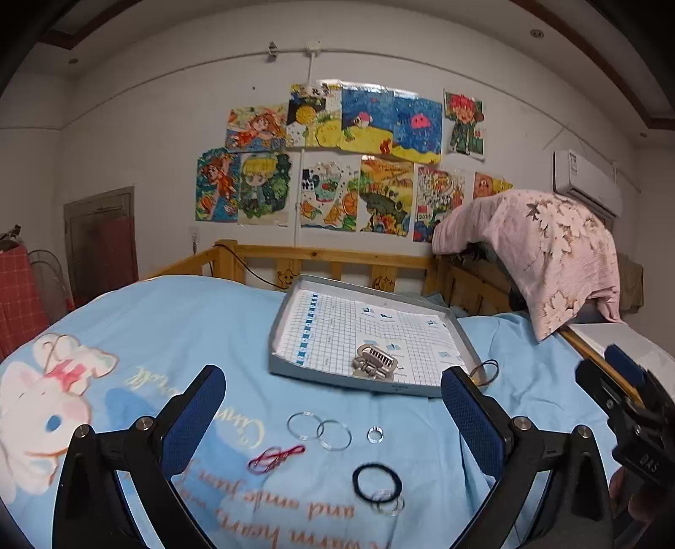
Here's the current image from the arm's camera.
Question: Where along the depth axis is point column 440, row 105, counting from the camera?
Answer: From the lens, point column 440, row 105 is about 96.5 cm away.

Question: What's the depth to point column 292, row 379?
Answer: The camera sees point column 292, row 379 at a depth of 35.2 cm.

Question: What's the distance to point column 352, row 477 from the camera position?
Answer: Measured from the camera, point column 352, row 477 is 23.1 cm away.

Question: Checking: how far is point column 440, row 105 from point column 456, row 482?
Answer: The actual distance between point column 440, row 105 and point column 456, row 482 is close to 143.6 cm.

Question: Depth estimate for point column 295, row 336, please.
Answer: The estimated depth of point column 295, row 336 from the camera is 41.8 cm.

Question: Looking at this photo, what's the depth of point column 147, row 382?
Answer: The camera is separated from point column 147, row 382 by 24.6 cm.

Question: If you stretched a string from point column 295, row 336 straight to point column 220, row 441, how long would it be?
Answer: Straight-line distance, point column 295, row 336 to point column 220, row 441: 21.4 cm.

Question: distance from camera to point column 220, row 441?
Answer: The z-distance from the camera to point column 220, row 441 is 23.9 cm.

